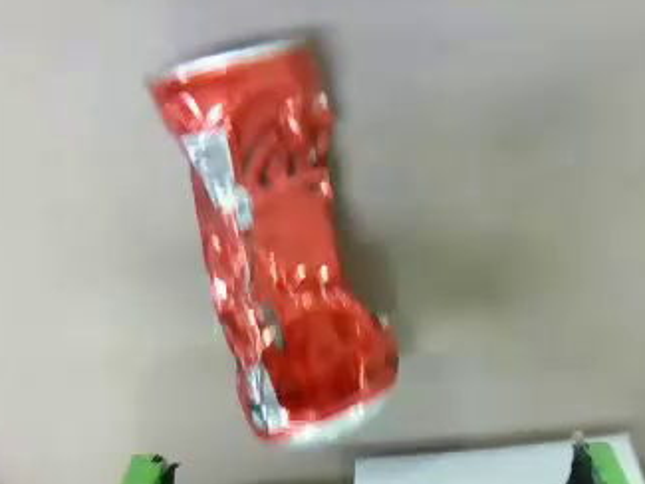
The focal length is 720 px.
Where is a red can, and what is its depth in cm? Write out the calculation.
Position in the image: (276, 264)
Opposite edges: (204, 263), (336, 226)
Apparent size = √((336 - 204)² + (263 - 226)²) = 137 px
Actual size ≈ 4.4 cm
Depth = focal length × actual size / apparent size = 720 × 4.4 / 137 = 23.1 cm
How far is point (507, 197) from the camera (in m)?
0.248
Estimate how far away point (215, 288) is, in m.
0.222
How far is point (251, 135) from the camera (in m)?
0.200
